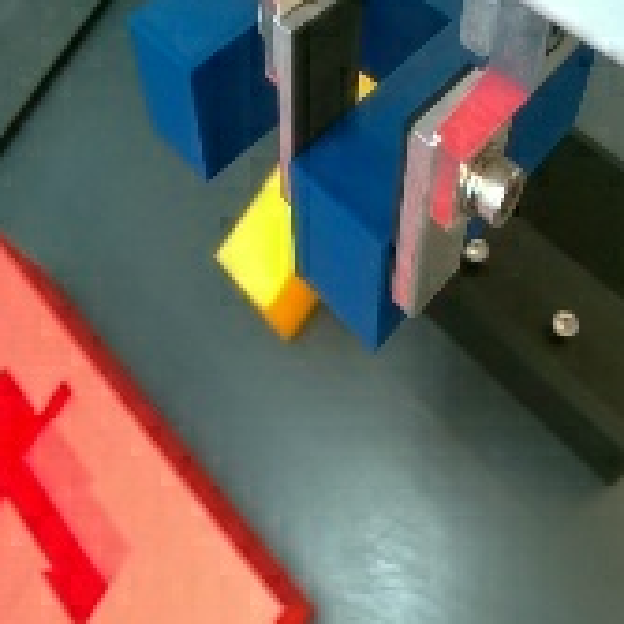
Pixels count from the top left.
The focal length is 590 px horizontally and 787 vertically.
Q: Would you say the spot at (278, 69) or the spot at (416, 435) is farther from the camera?
A: the spot at (416, 435)
Q: How far is the spot at (390, 341) from where the picture was taken?
A: approx. 30.0 cm
Q: Which of the two, the spot at (584, 9) or the spot at (334, 57), is further from the camera?
A: the spot at (334, 57)
